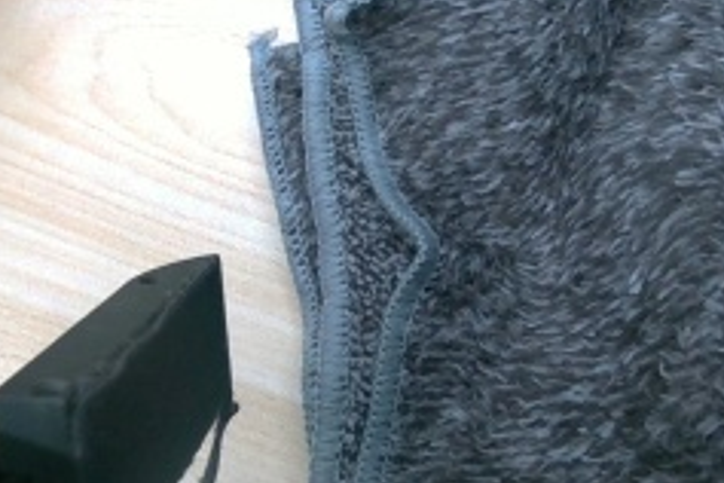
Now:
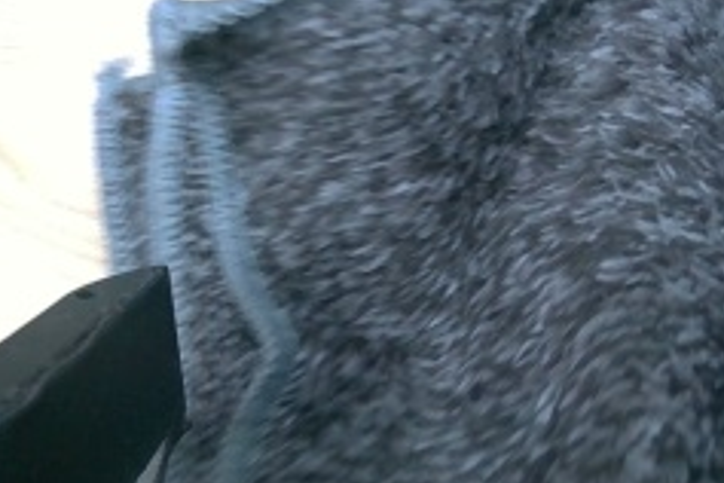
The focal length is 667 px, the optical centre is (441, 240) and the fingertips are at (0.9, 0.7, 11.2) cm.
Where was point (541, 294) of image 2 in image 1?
[626, 203]
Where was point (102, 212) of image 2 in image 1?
[263, 153]
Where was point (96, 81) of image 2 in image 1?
[248, 49]
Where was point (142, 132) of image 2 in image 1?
[293, 88]
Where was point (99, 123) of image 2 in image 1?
[255, 82]
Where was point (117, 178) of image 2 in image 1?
[274, 125]
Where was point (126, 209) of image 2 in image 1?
[282, 149]
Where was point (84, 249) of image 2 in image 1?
[243, 186]
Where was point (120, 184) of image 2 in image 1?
[276, 130]
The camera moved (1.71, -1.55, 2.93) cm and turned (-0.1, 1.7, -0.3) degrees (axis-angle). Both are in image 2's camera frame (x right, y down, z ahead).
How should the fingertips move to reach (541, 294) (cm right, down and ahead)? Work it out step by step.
Same point in image 1: (626, 203)
Lens distortion: small
Without the rotation = (626, 203) rotated by (0.1, -1.7, 0.3) degrees = (605, 203)
Parallax in y = 203 - 294 = -91 px
Pixels from centre = 203 - 240 = -37 px
Depth = (focal length * move down - pixels from centre * move ahead) / parallax = (667 * (-1.55) - (-37) * 2.93) / (-91) = (-1033.85 - (-108.41)) / (-91) = -925.44 / (-91) = 10.2 cm
Right of the camera = (x - centre x) * depth / focal length = (541 - 441) * 10.2 / 667 = 1.5 cm
Down from the camera = (y - centre y) * depth / focal length = (294 - 240) * 10.2 / 667 = 0.8 cm
Offset = (right, down, depth) - fingertips = (1.5, 0.8, 10.2) - (0.9, 0.7, 11.2) = (0.6, 0.1, -1.0) cm
Between the fingers? yes
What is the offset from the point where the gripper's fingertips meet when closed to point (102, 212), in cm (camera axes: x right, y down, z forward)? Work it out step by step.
Same point in image 1: (263, 153)
Lens distortion: small
Without the rotation = (263, 153) rotated by (0.1, -1.7, 0.3) degrees = (242, 150)
Parallax in x = 242 - 102 = 140 px
Pixels from centre = 242 - 441 = -199 px
Depth = (focal length * move right - pixels from centre * move ahead) / parallax = (667 * 1.71 - (-199) * 2.93) / 140 = (1140.57 - (-583.07)) / 140 = 1723.64 / 140 = 12.3 cm
Right of the camera = (x - centre x) * depth / focal length = (102 - 441) * 12.3 / 667 = -6.3 cm
Down from the camera = (y - centre y) * depth / focal length = (212 - 240) * 12.3 / 667 = -0.5 cm
Offset = (right, down, depth) - fingertips = (-6.3, -0.5, 12.3) - (0.9, 0.7, 11.2) = (-7.2, -1.2, 1.1) cm
Between the fingers? no
